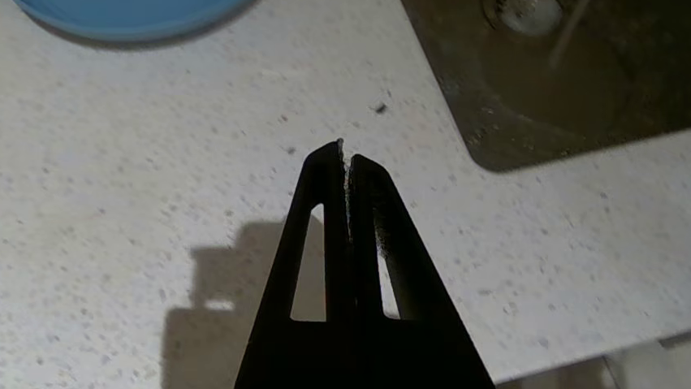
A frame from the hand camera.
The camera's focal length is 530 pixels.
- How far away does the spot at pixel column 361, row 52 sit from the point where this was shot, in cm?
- The camera is 33.3 cm from the spot at pixel column 361, row 52.
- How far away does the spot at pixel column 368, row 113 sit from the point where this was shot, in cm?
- The camera is 31.4 cm from the spot at pixel column 368, row 113.
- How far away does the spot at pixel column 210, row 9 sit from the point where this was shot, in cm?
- The camera is 31.0 cm from the spot at pixel column 210, row 9.
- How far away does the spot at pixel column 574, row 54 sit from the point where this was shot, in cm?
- The camera is 65.6 cm from the spot at pixel column 574, row 54.
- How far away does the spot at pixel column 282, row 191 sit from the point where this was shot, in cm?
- The camera is 28.8 cm from the spot at pixel column 282, row 191.
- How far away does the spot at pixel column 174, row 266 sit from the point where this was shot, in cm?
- The camera is 26.8 cm from the spot at pixel column 174, row 266.
